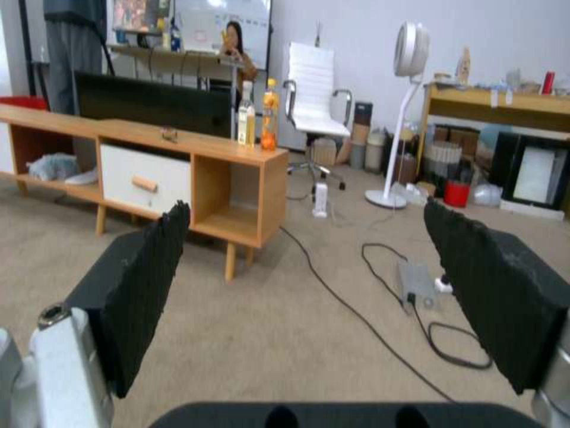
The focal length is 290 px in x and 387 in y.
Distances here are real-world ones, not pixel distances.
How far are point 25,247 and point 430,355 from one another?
5.106 ft

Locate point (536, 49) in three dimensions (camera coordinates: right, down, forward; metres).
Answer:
(2.701, -1.331, 3.124)

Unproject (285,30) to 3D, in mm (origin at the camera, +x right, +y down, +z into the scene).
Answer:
(-10, -1843, 3866)

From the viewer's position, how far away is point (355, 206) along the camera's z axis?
2.135 meters

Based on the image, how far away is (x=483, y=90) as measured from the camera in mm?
2662

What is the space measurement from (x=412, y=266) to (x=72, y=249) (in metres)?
1.467

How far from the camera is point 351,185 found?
8.739 feet

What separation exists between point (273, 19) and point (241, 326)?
12.197 feet

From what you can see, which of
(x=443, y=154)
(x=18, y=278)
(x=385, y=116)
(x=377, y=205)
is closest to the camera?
(x=18, y=278)

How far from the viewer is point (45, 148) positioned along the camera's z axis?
1.428m

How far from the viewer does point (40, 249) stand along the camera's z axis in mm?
1174

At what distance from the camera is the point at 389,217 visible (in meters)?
2.015

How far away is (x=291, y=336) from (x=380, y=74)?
3368mm

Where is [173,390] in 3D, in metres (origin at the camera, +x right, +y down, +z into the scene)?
(-0.278, 0.326, 0.710)

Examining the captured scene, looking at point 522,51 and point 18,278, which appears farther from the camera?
point 522,51

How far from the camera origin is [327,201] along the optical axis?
2.156 metres

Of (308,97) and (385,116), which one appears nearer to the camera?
(308,97)

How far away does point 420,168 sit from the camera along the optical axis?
2.870 metres

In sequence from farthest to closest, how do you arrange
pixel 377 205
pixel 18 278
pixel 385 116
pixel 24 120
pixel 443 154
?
1. pixel 385 116
2. pixel 443 154
3. pixel 377 205
4. pixel 24 120
5. pixel 18 278

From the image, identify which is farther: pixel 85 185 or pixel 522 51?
pixel 522 51

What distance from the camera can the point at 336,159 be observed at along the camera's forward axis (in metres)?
3.359

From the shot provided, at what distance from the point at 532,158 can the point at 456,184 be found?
79.2 cm

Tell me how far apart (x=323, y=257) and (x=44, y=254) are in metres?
1.176
